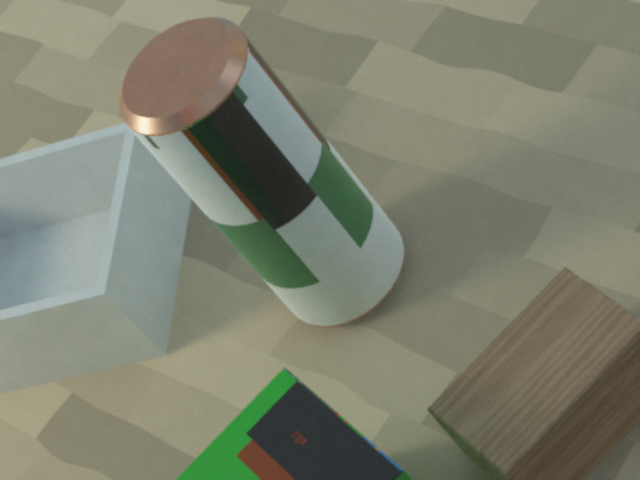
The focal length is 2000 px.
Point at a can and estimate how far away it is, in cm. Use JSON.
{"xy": [261, 170], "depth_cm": 71.6}
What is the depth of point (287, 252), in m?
0.75
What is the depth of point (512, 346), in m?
0.69
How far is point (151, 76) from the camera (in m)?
0.71
